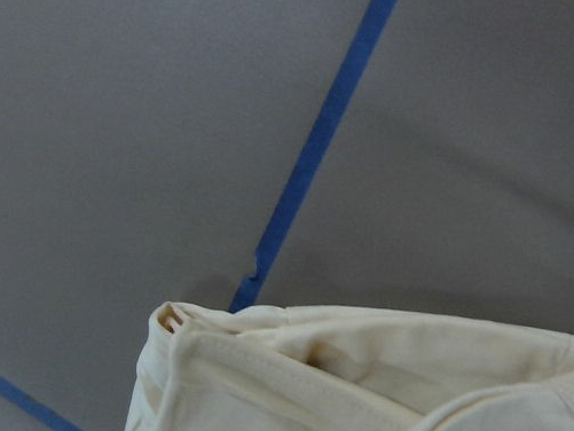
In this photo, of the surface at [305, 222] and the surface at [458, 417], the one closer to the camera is the surface at [458, 417].
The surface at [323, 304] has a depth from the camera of 23.7 centimetres.
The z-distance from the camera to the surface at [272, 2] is 23.6 centimetres.
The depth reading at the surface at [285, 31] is 23.5 centimetres.
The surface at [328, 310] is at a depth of 22.7 centimetres.
